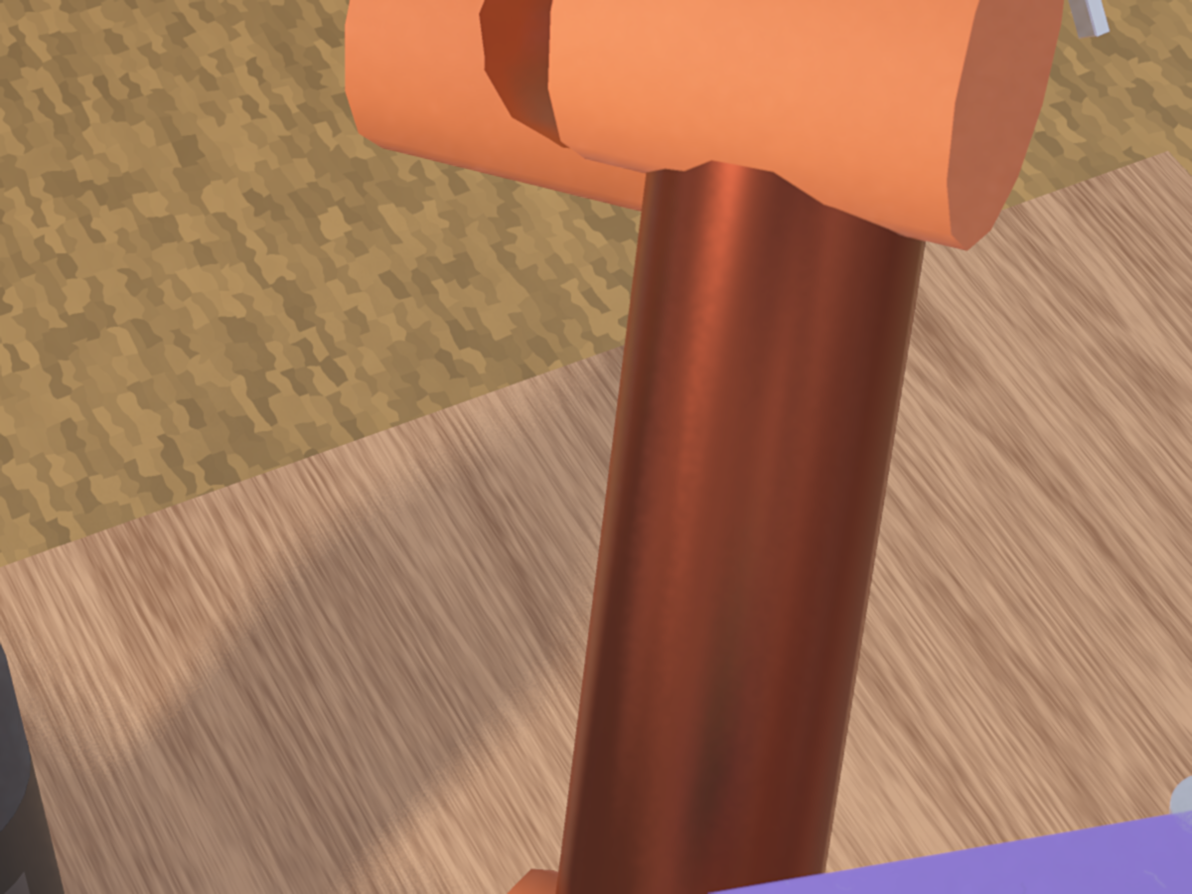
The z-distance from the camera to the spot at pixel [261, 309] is 2.74 metres.
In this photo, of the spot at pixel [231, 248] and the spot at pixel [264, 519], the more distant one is the spot at pixel [231, 248].
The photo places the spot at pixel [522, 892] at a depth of 0.89 metres.
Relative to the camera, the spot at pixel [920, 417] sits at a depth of 1.29 metres.
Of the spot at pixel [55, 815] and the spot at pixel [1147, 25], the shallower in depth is the spot at pixel [55, 815].
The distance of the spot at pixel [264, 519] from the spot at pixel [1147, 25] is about 1.81 metres.
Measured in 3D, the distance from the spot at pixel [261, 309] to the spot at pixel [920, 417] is 1.51 metres.
